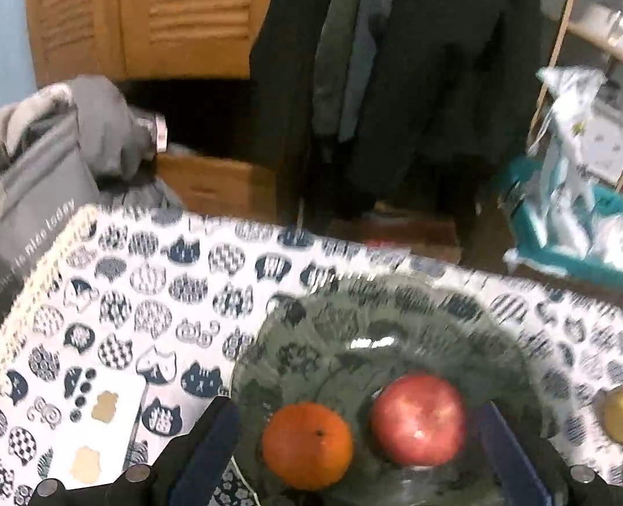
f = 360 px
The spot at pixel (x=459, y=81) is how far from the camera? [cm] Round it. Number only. 52
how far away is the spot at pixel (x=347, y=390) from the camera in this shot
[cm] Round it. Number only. 29
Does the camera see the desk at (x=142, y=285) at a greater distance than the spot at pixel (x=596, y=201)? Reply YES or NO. NO
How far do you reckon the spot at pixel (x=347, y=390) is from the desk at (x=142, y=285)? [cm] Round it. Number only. 24
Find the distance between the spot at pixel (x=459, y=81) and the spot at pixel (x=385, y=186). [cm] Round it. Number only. 23
